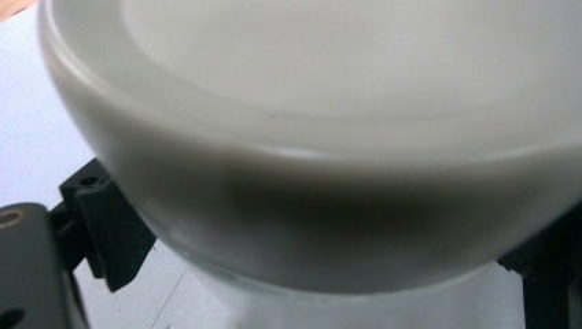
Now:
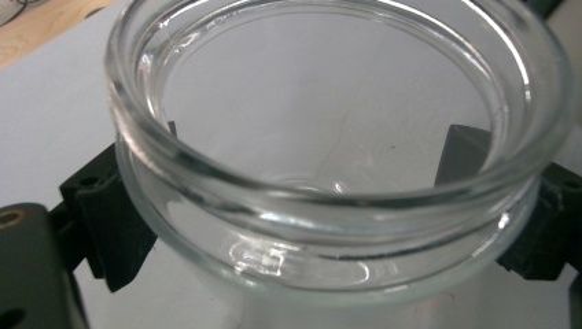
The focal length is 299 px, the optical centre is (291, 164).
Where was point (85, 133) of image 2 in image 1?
out of view
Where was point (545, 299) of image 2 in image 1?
[459, 287]
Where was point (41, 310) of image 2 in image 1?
on the gripper
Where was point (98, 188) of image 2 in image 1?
on the gripper
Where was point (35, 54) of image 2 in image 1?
out of view
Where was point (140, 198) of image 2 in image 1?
moved
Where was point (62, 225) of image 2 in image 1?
on the gripper
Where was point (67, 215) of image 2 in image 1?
on the gripper
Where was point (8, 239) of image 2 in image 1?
on the gripper
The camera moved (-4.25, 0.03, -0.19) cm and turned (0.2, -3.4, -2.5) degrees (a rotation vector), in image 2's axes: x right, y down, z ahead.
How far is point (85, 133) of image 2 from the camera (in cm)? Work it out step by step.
Same point in image 1: out of view, so can't triangulate
Estimated depth ≈ 23.6 cm
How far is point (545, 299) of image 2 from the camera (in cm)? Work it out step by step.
Same point in image 1: (459, 287)
Lens distortion: small
Without the rotation = (459, 287) rotated by (-0.2, 3.4, 2.5) degrees = (478, 301)
Parallax in x = 478 − 545 = -67 px
Pixels from centre = 478 − 291 = 187 px
Depth = (focal length × move right − pixels from centre × move ahead) / parallax = (299 × (-4.25) − 187 × (-0.19)) / (-67) = (-1270.75 − (-35.53)) / (-67) = -1235.22 / (-67) = 18.4 cm
